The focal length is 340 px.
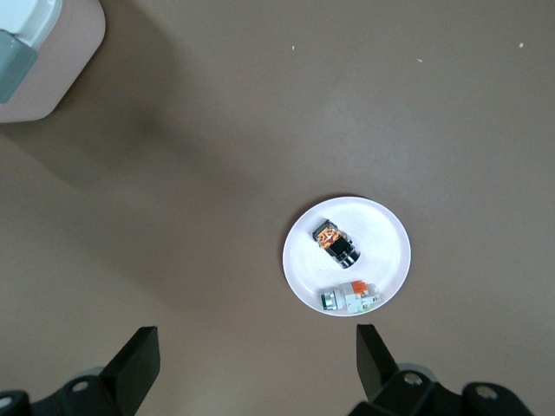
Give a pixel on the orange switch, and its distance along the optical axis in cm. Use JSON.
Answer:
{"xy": [358, 295], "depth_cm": 48.0}

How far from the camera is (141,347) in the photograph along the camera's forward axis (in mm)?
131

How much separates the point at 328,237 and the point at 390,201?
107 mm

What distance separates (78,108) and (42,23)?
172 millimetres

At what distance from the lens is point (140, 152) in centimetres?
47.6

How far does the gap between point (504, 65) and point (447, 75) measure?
74 mm

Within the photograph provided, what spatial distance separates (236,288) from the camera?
0.52m

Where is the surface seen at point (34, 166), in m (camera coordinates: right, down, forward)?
(-0.357, -0.062, 0.483)

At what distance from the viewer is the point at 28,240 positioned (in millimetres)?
509

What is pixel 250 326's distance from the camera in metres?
0.53

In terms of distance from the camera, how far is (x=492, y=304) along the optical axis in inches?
20.25

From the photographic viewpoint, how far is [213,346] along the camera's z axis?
54.4 cm

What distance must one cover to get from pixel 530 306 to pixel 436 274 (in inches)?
6.22

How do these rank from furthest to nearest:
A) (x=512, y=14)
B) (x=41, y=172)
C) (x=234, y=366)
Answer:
(x=234, y=366), (x=41, y=172), (x=512, y=14)

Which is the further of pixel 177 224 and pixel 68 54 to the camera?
pixel 177 224

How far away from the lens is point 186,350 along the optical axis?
1.795ft

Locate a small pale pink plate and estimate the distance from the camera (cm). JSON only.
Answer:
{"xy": [381, 238], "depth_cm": 49.0}

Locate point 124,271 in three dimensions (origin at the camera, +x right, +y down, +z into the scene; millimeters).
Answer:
(-241, 97, 518)

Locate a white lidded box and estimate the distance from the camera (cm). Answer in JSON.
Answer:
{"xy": [39, 52], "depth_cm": 32.5}

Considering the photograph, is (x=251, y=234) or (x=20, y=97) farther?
(x=251, y=234)
